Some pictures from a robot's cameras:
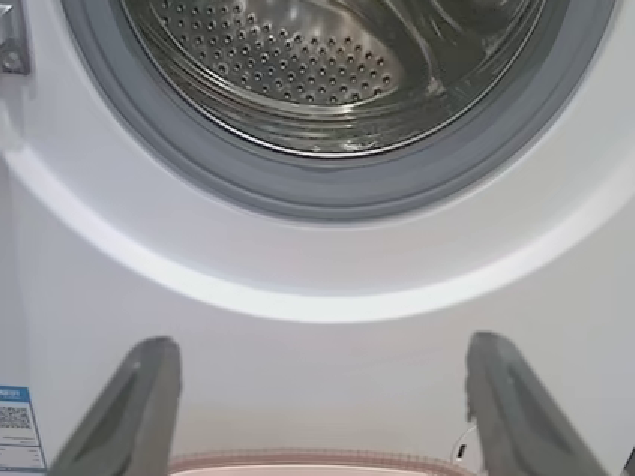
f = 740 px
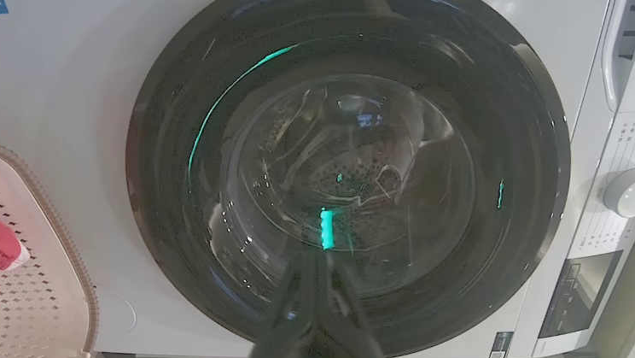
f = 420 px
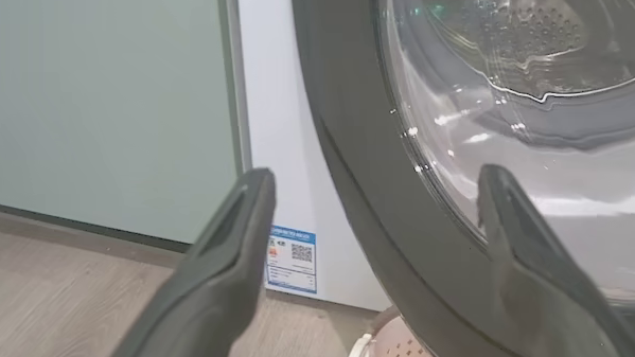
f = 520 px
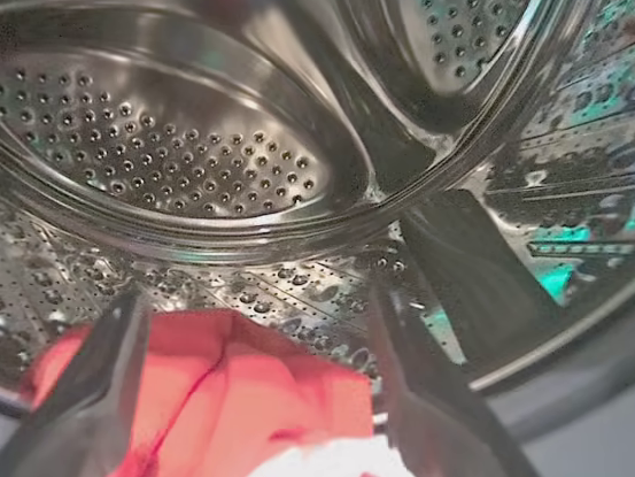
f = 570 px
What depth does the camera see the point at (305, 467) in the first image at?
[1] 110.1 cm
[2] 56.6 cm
[2]
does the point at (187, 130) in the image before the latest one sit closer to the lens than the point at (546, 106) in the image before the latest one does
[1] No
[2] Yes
[1]
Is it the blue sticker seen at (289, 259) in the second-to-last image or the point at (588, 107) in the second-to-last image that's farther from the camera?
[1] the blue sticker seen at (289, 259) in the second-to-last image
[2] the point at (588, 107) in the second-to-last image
[1]
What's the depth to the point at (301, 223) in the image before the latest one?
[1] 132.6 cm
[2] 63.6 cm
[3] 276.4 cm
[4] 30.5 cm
[2]
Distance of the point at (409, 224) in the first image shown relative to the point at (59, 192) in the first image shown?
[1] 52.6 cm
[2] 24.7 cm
[2]
